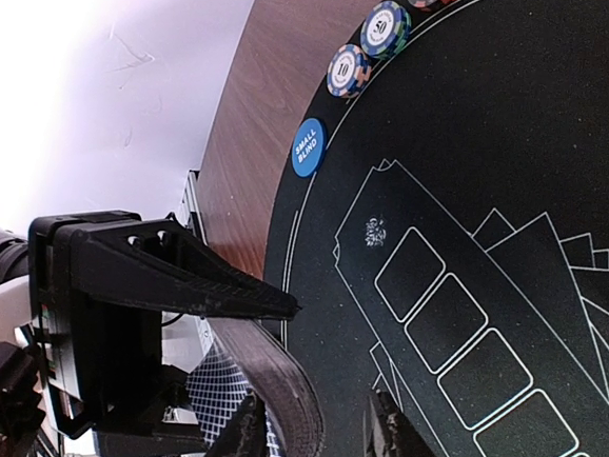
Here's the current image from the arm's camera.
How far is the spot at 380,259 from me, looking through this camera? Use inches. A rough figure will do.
8
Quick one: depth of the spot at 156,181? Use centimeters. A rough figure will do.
70
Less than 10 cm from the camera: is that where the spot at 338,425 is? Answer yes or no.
No
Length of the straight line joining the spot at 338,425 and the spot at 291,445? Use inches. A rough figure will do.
6
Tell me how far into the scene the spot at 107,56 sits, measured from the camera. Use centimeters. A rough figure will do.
49
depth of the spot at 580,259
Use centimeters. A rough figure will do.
11
